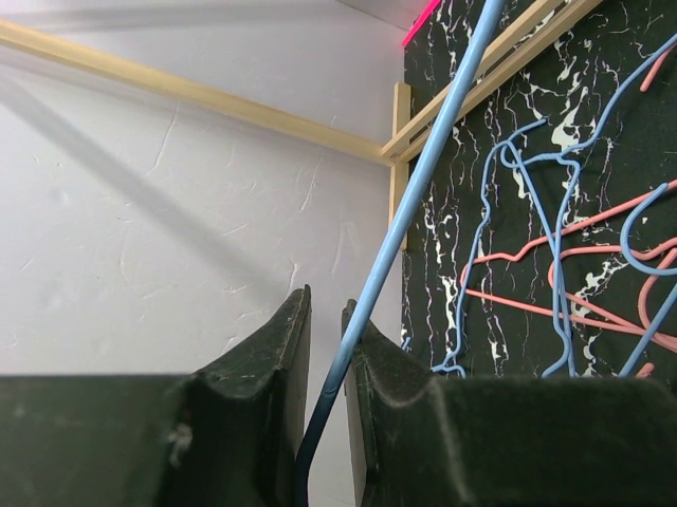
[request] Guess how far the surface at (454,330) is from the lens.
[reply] Looks like 436 millimetres.
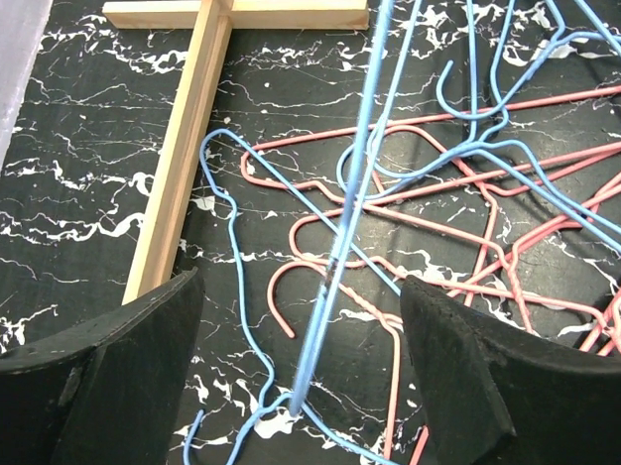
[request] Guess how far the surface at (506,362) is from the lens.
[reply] Looks like 71 millimetres.
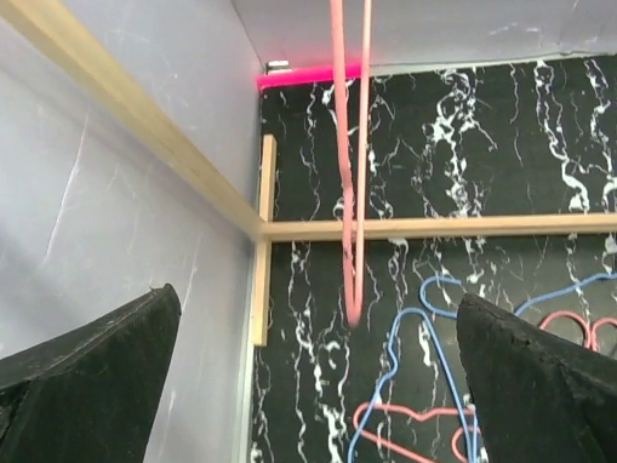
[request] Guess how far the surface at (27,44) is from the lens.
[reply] Looks like 269 millimetres.
